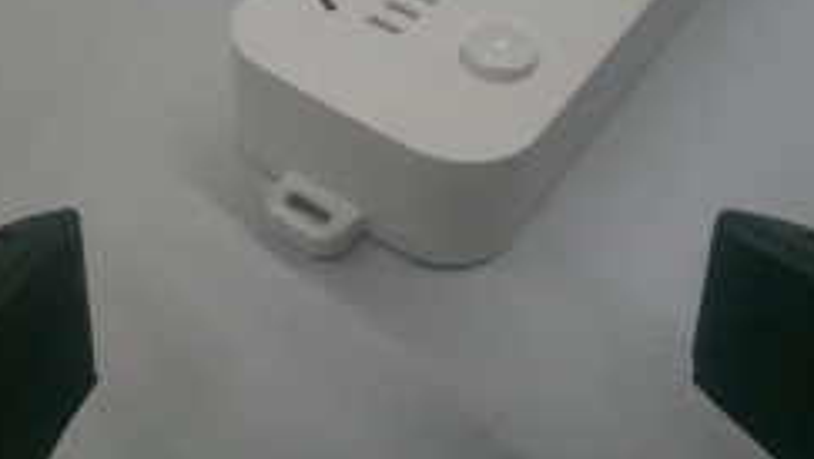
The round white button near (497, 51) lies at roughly 13.7 centimeters from the camera.
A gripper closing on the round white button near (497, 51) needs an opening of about 1.4 centimeters.
